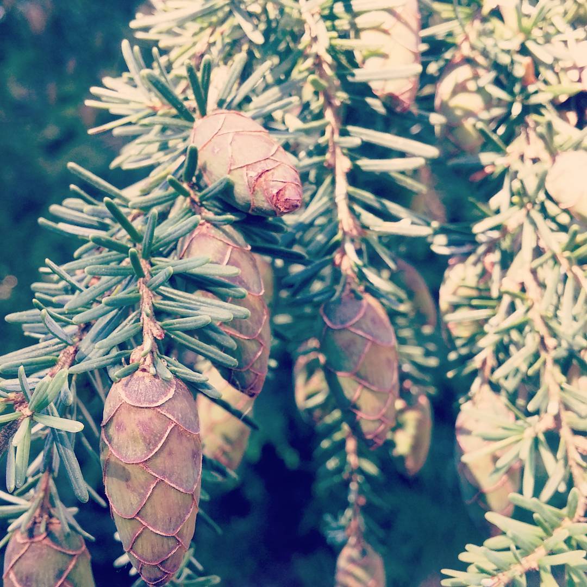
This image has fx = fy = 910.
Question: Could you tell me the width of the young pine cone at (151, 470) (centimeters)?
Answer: 1.1 cm or so.

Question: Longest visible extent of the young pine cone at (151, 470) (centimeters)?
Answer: Best guess, 2.5 cm.

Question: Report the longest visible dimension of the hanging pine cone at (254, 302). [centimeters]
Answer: Roughly 2.2 cm.

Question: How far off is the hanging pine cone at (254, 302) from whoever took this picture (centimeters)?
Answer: Roughly 11.9 cm from the viewpoint.

